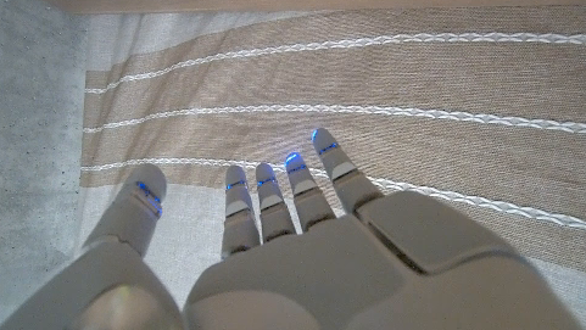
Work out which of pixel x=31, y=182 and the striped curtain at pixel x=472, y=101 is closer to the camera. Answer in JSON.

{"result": "striped curtain at pixel x=472, y=101"}

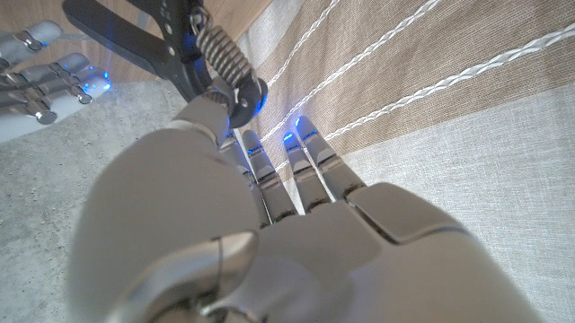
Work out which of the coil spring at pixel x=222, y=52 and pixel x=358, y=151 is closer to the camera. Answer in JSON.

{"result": "coil spring at pixel x=222, y=52"}

